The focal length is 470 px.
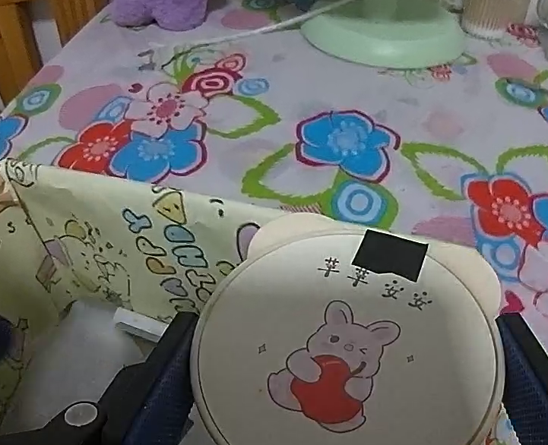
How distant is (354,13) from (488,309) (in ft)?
1.337

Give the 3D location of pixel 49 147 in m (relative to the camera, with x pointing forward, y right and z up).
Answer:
(0.339, -0.181, 0.056)

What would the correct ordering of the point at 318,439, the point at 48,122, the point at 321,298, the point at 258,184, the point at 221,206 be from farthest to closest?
the point at 48,122 → the point at 258,184 → the point at 221,206 → the point at 321,298 → the point at 318,439

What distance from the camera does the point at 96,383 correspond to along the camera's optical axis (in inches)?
7.75

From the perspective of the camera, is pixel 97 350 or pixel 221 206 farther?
pixel 97 350

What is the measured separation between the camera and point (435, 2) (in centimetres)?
51.1

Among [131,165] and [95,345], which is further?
[131,165]

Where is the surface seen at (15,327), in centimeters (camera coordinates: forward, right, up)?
(18.9, -12.0, -4.9)

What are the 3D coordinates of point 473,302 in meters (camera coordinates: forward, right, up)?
(0.107, 0.049, -0.020)

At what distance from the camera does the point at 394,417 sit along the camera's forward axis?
0.294ft

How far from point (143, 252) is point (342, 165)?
176mm

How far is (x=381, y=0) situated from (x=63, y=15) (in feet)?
1.360

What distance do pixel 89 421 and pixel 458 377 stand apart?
0.253 feet

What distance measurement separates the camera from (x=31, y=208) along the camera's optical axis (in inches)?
7.19

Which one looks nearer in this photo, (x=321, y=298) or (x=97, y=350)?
(x=321, y=298)

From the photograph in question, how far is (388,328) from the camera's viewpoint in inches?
4.16

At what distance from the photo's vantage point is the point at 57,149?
338mm

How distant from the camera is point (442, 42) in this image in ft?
1.341

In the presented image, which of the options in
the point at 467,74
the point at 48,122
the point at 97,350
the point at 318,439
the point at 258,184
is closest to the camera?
the point at 318,439

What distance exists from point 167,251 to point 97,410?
0.301 feet

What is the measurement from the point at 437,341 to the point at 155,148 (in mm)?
273

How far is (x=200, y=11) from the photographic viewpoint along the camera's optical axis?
0.465 metres

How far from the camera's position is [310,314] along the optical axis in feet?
0.364
